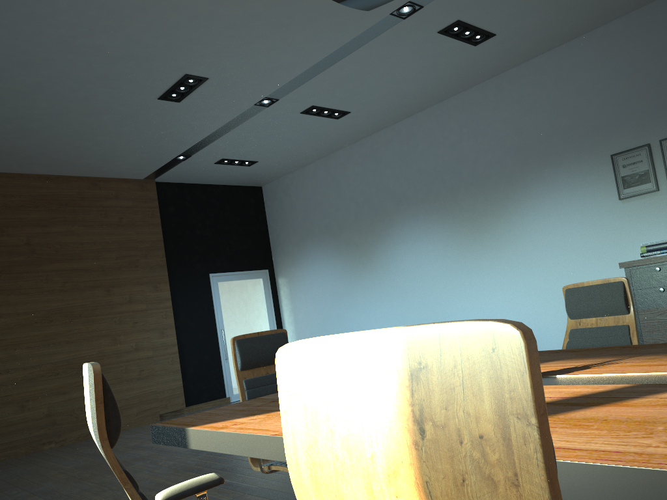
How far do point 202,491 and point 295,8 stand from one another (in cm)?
412

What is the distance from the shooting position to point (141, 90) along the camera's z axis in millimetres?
5863

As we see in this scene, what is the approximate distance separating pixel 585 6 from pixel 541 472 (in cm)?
616

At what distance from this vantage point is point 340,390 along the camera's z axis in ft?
2.36

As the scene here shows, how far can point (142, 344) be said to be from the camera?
8593 mm

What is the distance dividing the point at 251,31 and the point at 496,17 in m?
2.33

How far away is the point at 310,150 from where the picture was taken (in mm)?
8862

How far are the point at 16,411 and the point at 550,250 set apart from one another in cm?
688

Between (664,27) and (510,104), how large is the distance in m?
1.71

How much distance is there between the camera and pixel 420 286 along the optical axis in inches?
317

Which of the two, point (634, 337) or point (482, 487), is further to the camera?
point (634, 337)

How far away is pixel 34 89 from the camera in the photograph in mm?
5500

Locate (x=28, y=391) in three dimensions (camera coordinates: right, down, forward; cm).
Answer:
(-396, 149, 749)

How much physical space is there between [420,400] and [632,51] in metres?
6.44

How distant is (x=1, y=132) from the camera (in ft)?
20.9

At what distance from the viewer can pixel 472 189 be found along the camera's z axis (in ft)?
24.0

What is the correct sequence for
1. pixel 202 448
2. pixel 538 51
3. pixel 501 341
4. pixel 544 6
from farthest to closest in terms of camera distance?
pixel 538 51, pixel 544 6, pixel 202 448, pixel 501 341

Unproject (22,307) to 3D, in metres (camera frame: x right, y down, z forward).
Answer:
(-4.10, 0.41, 7.60)

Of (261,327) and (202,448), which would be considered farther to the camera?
(261,327)

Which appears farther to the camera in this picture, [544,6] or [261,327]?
[261,327]

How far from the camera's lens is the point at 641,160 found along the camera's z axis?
5.81 meters

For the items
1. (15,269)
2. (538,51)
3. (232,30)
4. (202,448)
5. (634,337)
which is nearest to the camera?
(202,448)

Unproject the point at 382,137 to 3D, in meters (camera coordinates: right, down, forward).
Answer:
(0.71, -2.03, 8.38)
